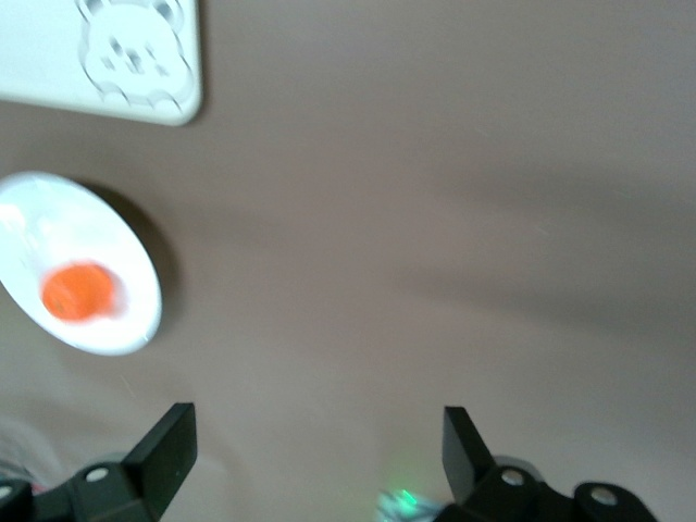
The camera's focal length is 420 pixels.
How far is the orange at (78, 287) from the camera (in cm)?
49.1
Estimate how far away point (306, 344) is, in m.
0.499
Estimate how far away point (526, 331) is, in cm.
43.1
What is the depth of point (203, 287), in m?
0.496
